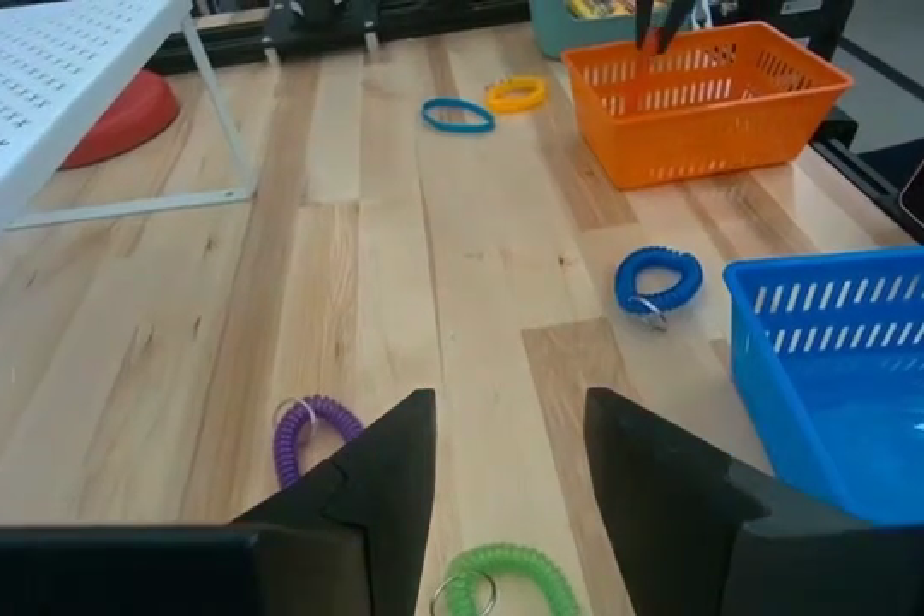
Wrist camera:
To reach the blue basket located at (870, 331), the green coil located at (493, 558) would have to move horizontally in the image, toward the right.
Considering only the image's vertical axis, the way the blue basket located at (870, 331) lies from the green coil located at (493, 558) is up.
